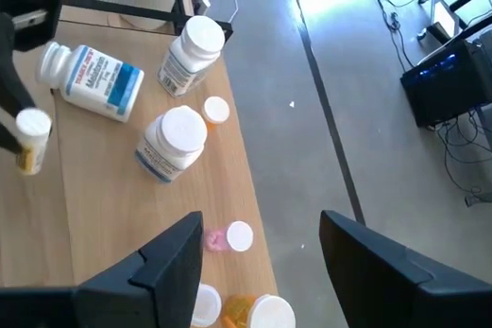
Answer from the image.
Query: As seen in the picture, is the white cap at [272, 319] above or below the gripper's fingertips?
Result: below
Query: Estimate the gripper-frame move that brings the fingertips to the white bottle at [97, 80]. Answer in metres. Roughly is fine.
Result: left by 0.14, then up by 0.04, then forward by 0.19
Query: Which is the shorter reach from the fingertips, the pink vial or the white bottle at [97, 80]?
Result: pink vial
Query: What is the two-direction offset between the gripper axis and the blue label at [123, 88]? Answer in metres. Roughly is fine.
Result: left by 0.11, then up by 0.03
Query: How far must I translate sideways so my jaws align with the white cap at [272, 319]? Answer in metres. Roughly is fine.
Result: right by 0.02
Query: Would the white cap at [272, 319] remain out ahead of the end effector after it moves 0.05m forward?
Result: yes
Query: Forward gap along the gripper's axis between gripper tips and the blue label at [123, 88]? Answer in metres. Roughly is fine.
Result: 0.19
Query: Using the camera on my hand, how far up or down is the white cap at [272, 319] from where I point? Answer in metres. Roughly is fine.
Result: down by 0.15
